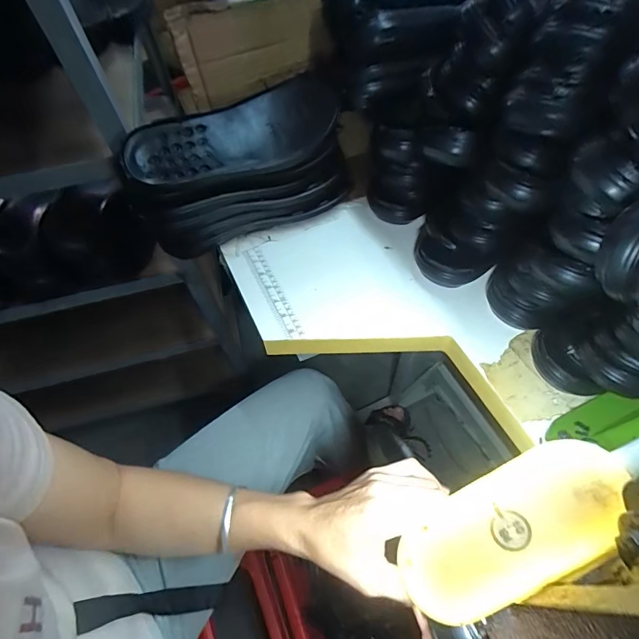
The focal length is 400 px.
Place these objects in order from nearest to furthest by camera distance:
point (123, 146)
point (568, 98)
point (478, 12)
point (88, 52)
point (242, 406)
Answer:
point (568, 98)
point (478, 12)
point (88, 52)
point (123, 146)
point (242, 406)

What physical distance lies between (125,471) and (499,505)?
380 millimetres

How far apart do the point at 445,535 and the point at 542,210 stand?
0.343 m

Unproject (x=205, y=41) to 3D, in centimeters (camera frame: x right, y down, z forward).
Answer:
(-16.8, -40.7, 59.3)

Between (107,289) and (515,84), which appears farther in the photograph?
(107,289)

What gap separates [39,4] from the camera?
40.2 centimetres

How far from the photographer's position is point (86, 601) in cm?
36.0

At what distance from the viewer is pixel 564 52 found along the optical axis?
1.017 feet

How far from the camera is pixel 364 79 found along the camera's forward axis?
515 mm

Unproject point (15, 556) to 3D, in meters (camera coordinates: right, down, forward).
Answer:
(-0.186, 0.145, 0.247)

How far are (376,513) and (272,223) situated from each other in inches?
16.71

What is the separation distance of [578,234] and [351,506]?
28.9cm

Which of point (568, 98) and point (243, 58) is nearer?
point (568, 98)

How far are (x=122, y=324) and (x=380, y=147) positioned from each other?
72.7 centimetres

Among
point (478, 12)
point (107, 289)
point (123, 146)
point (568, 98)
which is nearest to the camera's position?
point (568, 98)

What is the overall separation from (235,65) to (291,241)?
252 mm

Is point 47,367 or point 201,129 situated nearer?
point 201,129

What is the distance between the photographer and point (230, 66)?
22.27 inches

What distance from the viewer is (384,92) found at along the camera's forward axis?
52.5 cm

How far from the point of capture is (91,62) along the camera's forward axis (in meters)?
0.456

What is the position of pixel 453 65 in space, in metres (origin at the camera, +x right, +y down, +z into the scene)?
(0.138, -0.262, 0.417)

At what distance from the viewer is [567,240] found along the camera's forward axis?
352 mm

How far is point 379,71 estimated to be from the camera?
514 millimetres
